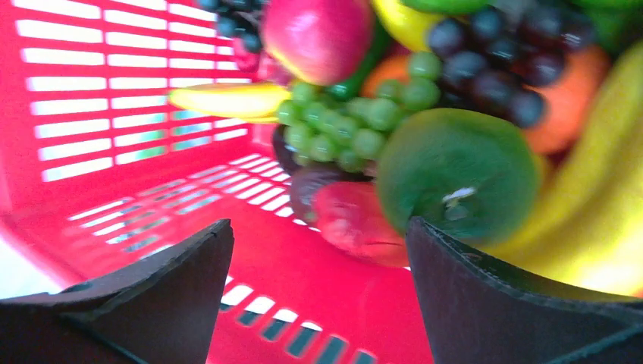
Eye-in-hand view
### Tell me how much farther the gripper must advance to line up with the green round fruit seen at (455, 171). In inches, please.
About 0.5in.

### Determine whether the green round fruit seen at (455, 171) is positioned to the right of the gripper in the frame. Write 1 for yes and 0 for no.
1

